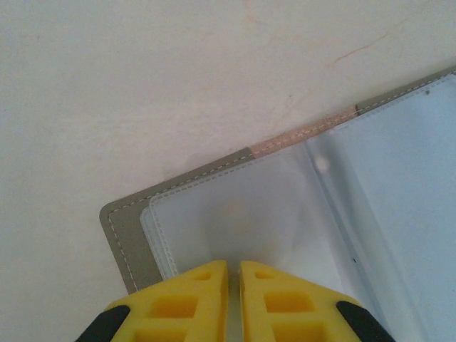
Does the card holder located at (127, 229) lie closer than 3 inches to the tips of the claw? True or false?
True

